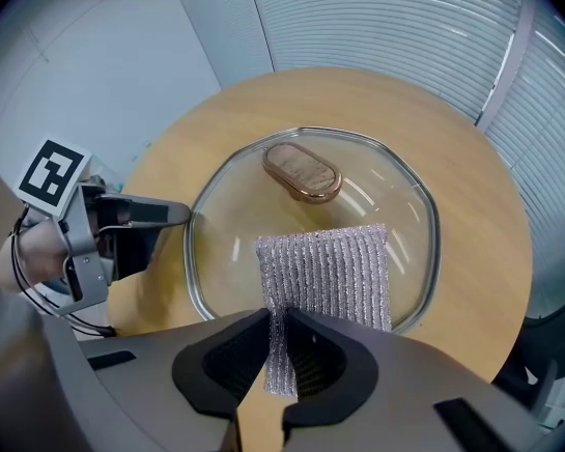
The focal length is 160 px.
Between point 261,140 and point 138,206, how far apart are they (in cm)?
20.0

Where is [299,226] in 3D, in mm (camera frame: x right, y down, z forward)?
(18, 1, 168)

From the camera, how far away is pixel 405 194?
0.160 meters

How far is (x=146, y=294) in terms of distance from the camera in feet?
0.540

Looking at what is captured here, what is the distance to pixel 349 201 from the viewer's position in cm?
17.1

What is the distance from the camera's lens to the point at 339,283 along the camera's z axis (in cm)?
10.3

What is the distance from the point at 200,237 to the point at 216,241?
2.5cm

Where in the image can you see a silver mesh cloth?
(329, 271)

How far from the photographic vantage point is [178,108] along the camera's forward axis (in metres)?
1.342

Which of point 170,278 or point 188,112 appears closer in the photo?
point 170,278

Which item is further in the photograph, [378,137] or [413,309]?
[378,137]

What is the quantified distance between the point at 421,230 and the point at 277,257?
0.157 metres

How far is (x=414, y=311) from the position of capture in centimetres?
10.5

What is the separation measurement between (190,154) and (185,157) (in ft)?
0.049

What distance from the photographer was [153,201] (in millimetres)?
139

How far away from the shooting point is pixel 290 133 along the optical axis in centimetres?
24.0

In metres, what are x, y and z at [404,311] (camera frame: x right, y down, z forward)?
(0.112, 0.076, 0.109)

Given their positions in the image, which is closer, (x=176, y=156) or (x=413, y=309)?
(x=413, y=309)
